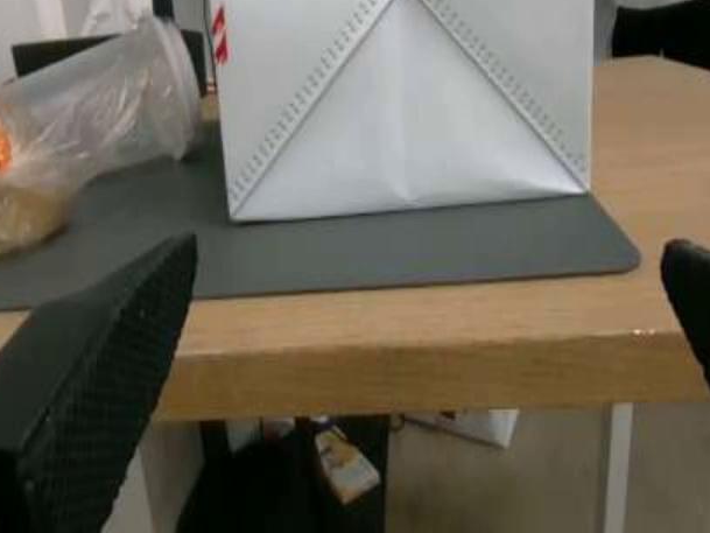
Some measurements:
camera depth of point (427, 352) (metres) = 0.19
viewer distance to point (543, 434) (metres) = 1.38
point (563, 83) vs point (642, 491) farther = point (642, 491)
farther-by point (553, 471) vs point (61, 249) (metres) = 0.98
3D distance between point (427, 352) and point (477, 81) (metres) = 0.13
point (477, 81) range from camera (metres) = 0.28
